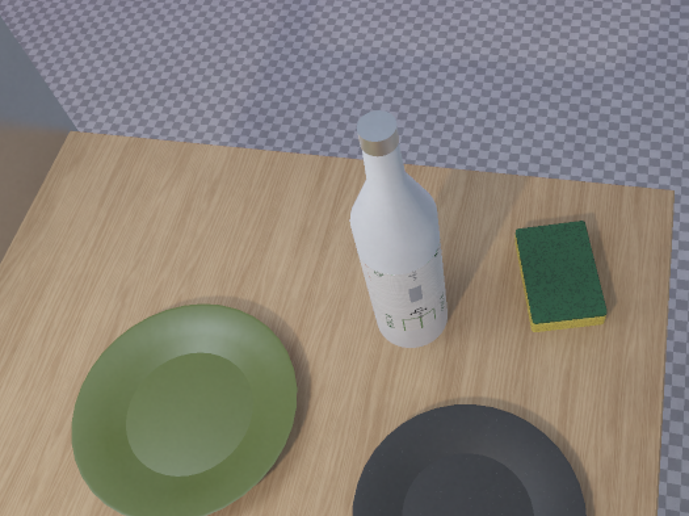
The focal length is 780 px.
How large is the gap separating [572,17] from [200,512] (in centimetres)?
189.1

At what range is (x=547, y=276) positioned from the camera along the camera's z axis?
0.801 m

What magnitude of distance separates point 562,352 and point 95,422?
1.587ft

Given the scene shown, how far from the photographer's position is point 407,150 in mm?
2037

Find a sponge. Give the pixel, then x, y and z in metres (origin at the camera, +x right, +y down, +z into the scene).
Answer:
(559, 277), at (0.222, 0.020, 0.798)

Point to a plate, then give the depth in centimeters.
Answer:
(184, 414), 80.9 centimeters

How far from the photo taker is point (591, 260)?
803 mm

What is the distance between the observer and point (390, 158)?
1.942 ft

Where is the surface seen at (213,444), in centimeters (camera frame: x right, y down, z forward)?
(-13.2, 18.8, 78.6)

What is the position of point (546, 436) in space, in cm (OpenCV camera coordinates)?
(19.0, 16.8, 72.2)

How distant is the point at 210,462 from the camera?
77.6cm

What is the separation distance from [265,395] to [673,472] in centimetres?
104.9

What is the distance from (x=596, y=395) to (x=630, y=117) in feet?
4.617

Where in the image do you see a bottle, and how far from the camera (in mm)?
(398,240), 649 mm

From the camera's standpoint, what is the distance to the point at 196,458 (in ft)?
2.561

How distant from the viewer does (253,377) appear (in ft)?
2.675

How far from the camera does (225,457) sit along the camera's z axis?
776 mm
